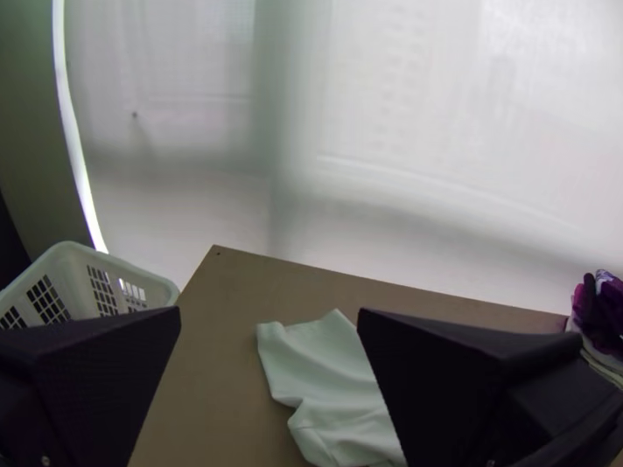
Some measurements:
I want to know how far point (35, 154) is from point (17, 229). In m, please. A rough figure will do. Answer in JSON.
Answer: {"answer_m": 0.53}
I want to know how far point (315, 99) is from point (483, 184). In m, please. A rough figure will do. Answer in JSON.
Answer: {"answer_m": 0.37}
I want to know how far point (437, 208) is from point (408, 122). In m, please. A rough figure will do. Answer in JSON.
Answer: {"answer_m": 0.19}
